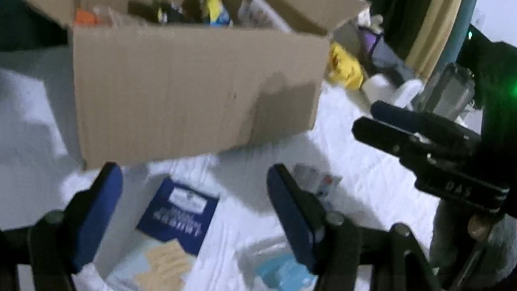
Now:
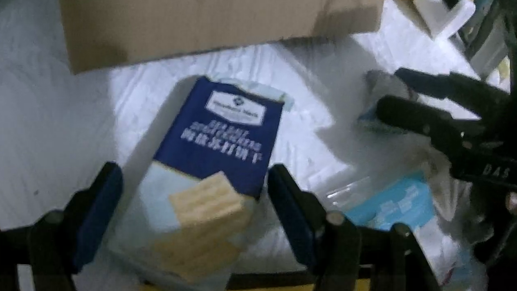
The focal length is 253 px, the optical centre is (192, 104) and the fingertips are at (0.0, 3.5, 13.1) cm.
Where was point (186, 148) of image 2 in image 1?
[155, 223]
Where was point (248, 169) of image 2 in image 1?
[191, 239]
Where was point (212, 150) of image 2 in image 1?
[171, 226]
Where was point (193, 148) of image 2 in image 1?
[159, 223]
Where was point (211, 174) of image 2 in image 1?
[170, 239]
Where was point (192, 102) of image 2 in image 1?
[160, 195]
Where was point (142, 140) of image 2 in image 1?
[126, 217]
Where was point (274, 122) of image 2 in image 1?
[211, 211]
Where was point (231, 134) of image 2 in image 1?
[183, 217]
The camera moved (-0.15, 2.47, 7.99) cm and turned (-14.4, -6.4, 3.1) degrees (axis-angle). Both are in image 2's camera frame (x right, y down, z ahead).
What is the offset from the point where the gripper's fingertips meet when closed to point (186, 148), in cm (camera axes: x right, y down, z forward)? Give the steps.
Match in image 1: (155, 223)
Lens distortion: too large to triangulate
Depth ≈ 11.4 cm
Right of the camera = (x − centre x) × depth ÷ focal length = (186 − 192) × 11.4 ÷ 253 = -0.3 cm
Down from the camera = (y − centre y) × depth ÷ focal length = (148 − 104) × 11.4 ÷ 253 = 2.0 cm
From the fingertips = (right, down, depth) − fingertips = (-0.3, 2.0, 11.4) − (0.0, 3.5, 13.1) = (-0.3, -1.5, -1.7) cm
Between the fingers? no
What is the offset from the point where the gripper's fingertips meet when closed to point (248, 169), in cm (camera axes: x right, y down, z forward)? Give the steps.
Match in image 1: (191, 239)
Lens distortion: large, but it has little effect on this depth
Corrected for the turn = (191, 239) rotated by (14.4, 6.4, -3.1) degrees = (223, 165)
Disparity in x = 223 − 248 = -25 px
Pixels from centre = 223 − 192 = 31 px
Depth = (focal length × move right − pixels from centre × move ahead) ÷ disparity = (253 × (-0.15) − 31 × 7.99) ÷ (-25) = (-37.95 − 247.69) ÷ (-25) = -285.64 ÷ (-25) = 11.4 cm
Right of the camera = (x − centre x) × depth ÷ focal length = (248 − 192) × 11.4 ÷ 253 = 2.5 cm
Down from the camera = (y − centre y) × depth ÷ focal length = (169 − 104) × 11.4 ÷ 253 = 2.9 cm
From the fingertips = (right, down, depth) − fingertips = (2.5, 2.9, 11.4) − (0.0, 3.5, 13.1) = (2.5, -0.6, -1.7) cm
Between the fingers? maybe
